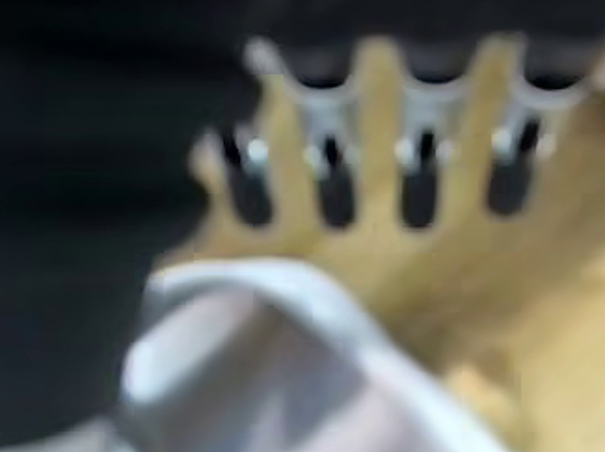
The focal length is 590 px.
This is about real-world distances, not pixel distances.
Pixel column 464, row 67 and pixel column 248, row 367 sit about 13.9 centimetres from each other.
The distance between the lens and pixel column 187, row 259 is 33.3 centimetres.
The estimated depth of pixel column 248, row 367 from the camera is 21.6 centimetres.
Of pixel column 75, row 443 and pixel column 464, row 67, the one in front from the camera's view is pixel column 75, row 443.
